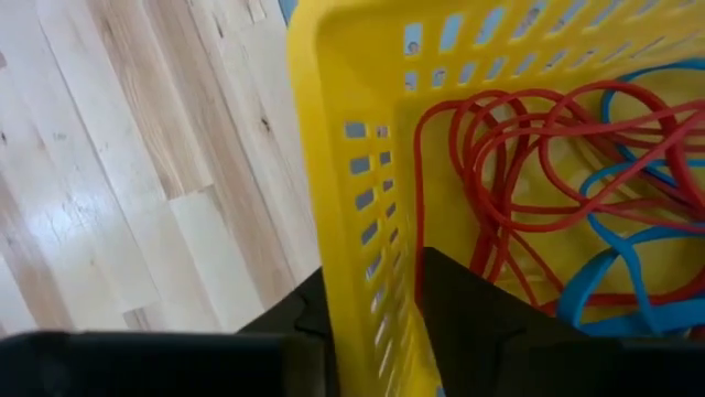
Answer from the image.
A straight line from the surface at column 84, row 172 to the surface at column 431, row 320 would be 32.7 cm long.
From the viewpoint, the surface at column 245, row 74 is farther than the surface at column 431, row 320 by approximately 17.6 cm.
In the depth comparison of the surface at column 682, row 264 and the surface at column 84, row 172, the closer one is the surface at column 682, row 264.
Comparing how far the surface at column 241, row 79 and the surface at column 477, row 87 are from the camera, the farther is the surface at column 241, row 79.
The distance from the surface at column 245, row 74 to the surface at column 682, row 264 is 27.2 cm.
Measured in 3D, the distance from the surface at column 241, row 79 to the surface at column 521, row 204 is 21.8 cm.
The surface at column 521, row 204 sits 14.0 cm from the camera.
